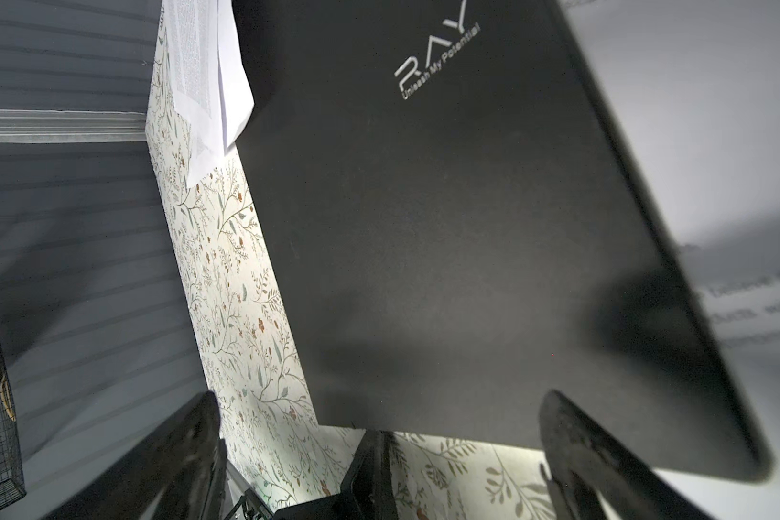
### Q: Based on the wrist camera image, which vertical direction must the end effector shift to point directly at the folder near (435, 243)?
up

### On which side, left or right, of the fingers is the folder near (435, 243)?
right

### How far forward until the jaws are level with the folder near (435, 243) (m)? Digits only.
0.072

